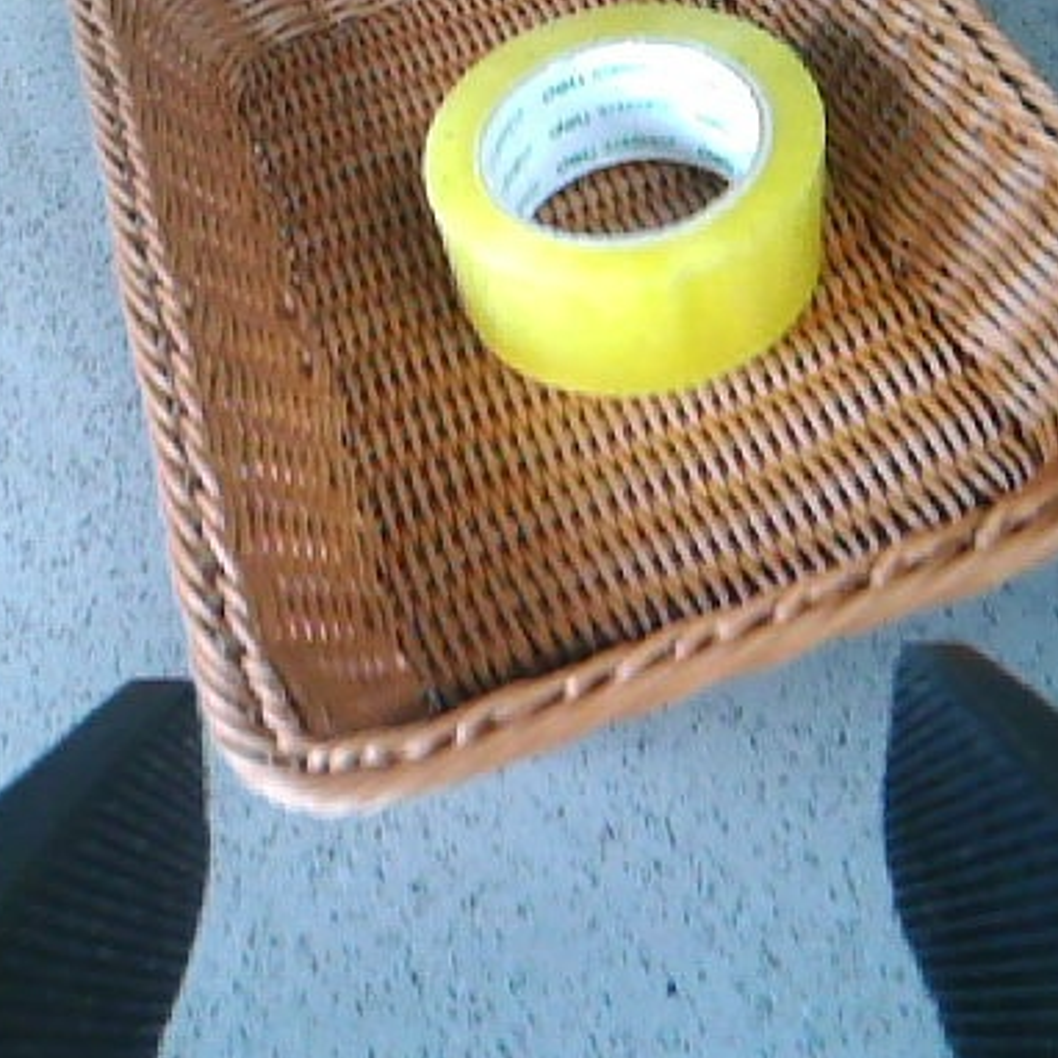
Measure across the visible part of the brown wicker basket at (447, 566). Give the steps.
Physical size ≈ 23.5 cm
Edge pixels: (145, 390), (1030, 69)
Apparent size = sqrt((1030 - 145)^2 + (390 - 69)^2) = 941 px
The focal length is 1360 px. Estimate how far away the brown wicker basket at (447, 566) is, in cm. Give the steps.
Distance = focal length * physical size / apparent size = 1360 * 23.5 / 941 = 34.0 cm
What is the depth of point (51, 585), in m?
0.384
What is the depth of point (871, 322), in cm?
37.4
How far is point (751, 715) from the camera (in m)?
0.331
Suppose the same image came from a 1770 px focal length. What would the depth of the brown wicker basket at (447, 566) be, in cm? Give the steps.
Distance = focal length * physical size / apparent size = 1770 * 23.5 / 941 = 44.2 cm
